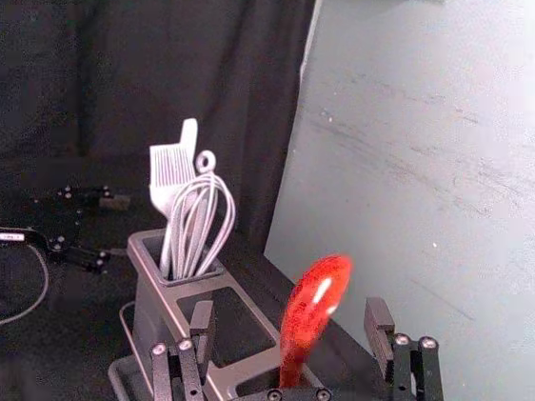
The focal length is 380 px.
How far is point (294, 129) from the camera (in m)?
0.953
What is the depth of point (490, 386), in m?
0.642
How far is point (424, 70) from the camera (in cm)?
68.4
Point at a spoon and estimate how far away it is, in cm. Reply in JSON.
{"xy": [310, 313], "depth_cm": 19.7}
